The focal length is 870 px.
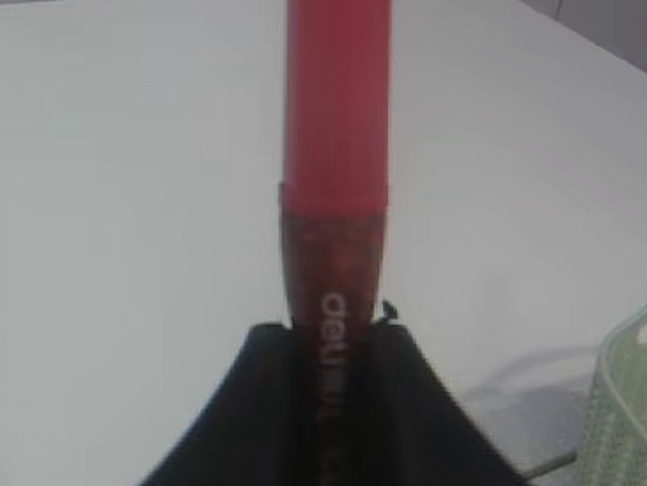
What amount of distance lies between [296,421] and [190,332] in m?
0.330

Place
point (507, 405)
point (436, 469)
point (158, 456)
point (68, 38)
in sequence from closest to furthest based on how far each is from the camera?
point (436, 469), point (158, 456), point (507, 405), point (68, 38)

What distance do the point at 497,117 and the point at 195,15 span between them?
0.281 meters

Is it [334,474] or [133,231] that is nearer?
[334,474]

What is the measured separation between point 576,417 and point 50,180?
324mm

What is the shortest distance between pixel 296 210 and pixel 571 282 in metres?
0.425

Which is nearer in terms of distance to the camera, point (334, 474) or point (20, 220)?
point (334, 474)

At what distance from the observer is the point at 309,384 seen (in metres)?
0.110

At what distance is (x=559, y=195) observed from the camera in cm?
57.6

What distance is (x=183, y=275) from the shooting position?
0.469 meters

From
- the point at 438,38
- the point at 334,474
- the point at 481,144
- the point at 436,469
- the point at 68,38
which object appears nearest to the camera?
the point at 436,469

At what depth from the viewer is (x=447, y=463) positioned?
86 mm

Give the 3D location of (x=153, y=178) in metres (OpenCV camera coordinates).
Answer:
(-0.106, -0.040, 0.538)

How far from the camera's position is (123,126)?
584mm

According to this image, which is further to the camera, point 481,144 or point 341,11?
point 481,144

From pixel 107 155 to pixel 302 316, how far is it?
0.471 metres

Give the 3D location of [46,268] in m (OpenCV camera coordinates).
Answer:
(-0.145, 0.013, 0.460)

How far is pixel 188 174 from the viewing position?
54.7cm

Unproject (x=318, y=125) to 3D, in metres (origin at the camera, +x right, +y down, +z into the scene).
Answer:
(-0.001, -0.014, 0.101)

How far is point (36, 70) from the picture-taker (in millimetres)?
634

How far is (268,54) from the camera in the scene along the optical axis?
27.53 inches

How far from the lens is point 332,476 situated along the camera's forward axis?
0.111m

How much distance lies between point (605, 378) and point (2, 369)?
0.853 feet
